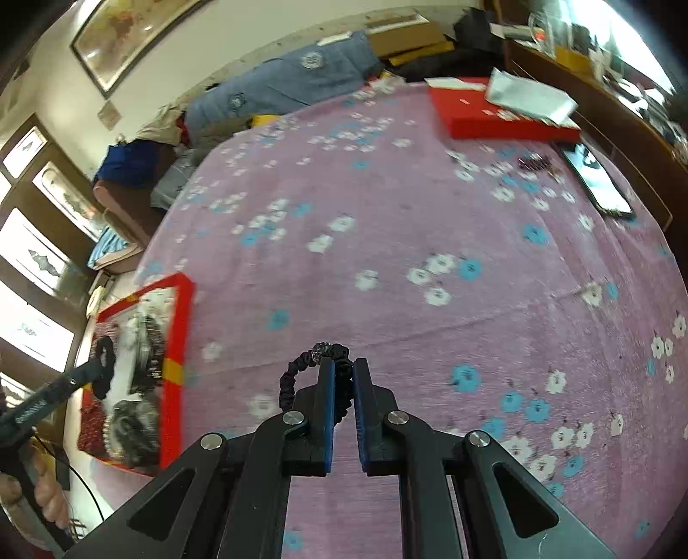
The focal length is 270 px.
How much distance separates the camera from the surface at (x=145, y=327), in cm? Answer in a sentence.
From the lens, the surface at (x=145, y=327) is about 26.1cm away.
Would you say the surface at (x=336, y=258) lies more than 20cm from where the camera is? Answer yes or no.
Yes.
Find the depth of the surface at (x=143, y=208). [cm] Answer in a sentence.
Looking through the camera, the surface at (x=143, y=208) is about 139.3cm away.
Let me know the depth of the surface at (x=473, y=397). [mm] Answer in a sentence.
The distance between the lens and the surface at (x=473, y=397) is 168mm.
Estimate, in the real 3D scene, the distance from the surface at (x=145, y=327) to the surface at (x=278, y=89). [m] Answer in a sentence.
The straight-line distance between the surface at (x=145, y=327) and the surface at (x=278, y=89) is 1.593m.
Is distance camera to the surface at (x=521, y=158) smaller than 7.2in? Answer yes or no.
No.
